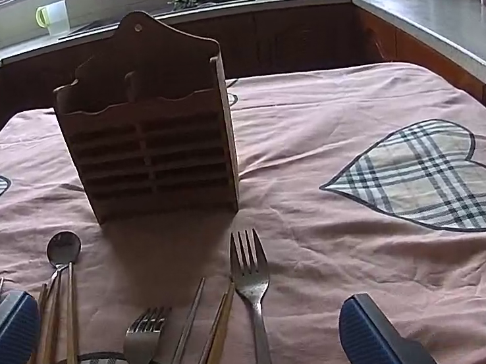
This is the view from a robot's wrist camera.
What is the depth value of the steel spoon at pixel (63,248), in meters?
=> roughly 0.358 m
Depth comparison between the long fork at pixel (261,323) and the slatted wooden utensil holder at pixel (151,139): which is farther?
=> the slatted wooden utensil holder
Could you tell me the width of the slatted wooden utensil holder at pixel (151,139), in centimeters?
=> roughly 15.1 cm
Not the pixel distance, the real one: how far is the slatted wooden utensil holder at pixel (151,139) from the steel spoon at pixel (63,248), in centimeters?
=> roughly 12.9 cm
